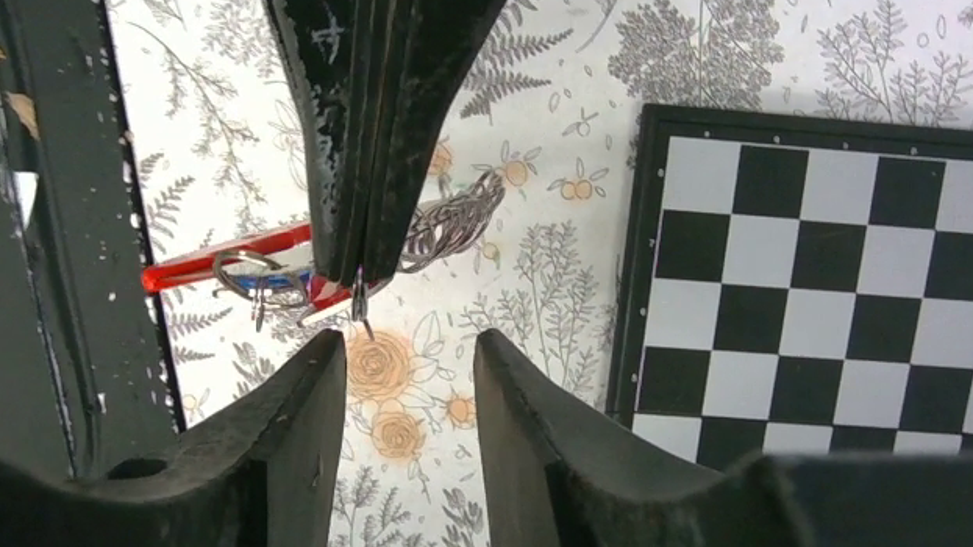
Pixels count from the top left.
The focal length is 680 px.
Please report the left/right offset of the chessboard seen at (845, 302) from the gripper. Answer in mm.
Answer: 224 millimetres to the right
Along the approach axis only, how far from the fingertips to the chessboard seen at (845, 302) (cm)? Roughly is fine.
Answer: 12 centimetres
